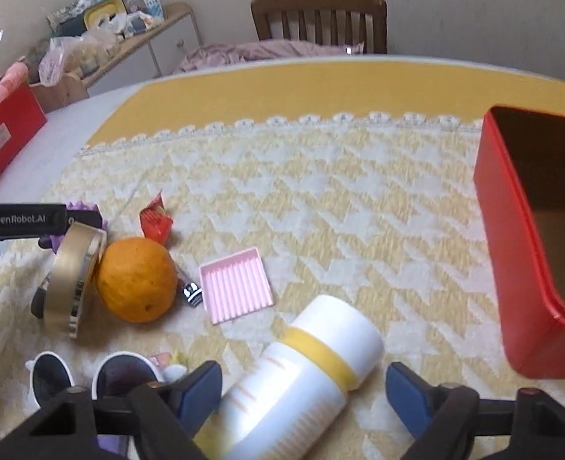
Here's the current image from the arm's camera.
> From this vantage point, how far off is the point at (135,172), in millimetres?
370 mm.
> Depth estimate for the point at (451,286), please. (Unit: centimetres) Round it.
21 cm.
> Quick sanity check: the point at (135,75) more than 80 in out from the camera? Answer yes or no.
No.
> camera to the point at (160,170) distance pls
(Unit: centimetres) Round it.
36 cm.
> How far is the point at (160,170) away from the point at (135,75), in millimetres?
626 mm.
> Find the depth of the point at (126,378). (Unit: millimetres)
172 mm.
